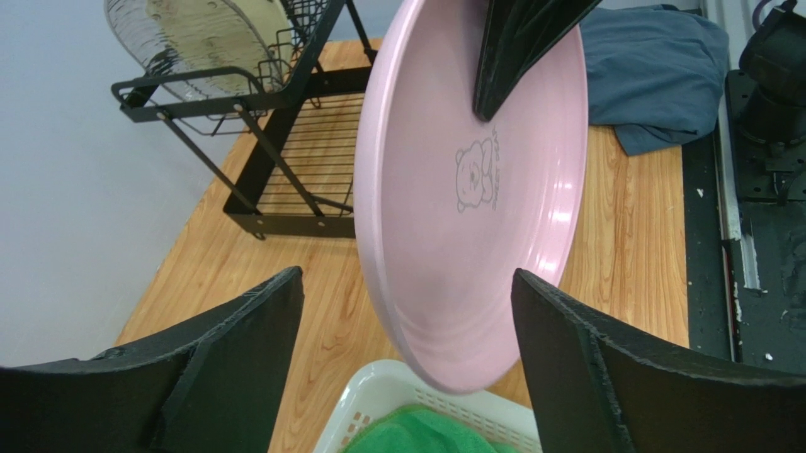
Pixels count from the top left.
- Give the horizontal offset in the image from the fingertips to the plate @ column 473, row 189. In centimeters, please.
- Roughly 3.2 centimeters to the right for the plate @ column 473, row 189.
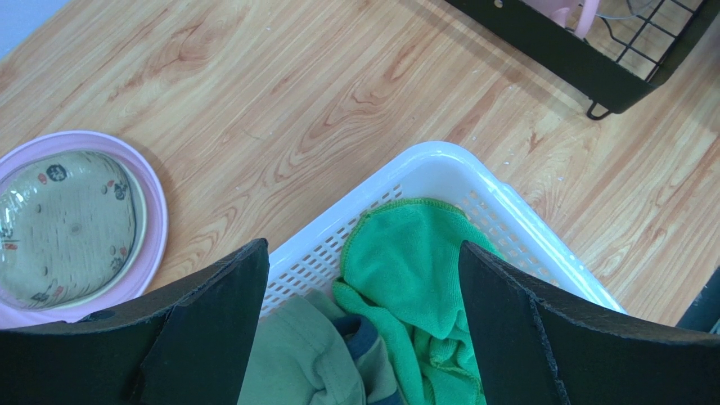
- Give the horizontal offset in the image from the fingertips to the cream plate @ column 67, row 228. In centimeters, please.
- Roughly 29.1 centimeters to the left for the cream plate @ column 67, row 228.
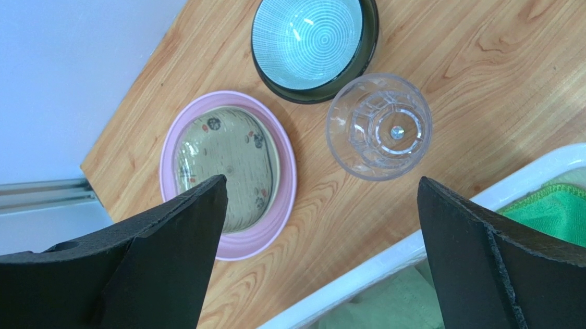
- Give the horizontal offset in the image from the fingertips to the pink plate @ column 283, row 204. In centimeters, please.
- Roughly 4.4 centimeters to the left for the pink plate @ column 283, row 204.
